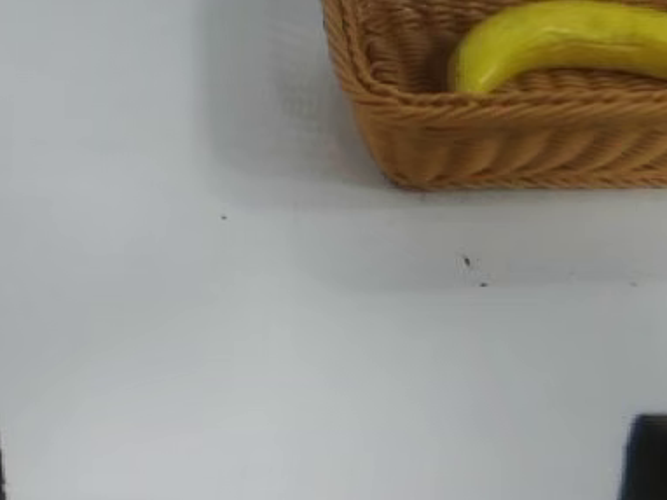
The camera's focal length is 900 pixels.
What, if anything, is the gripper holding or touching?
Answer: Nothing that can be seen.
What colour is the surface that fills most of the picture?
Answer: The surface is white, with a slightly greyish tint.
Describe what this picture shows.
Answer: A brown woven basket with a yellow banana in it sits at the top right of a mostly bare white surface, with dark gripper parts just visible at the lower edges.
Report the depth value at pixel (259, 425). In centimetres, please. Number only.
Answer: 32.3
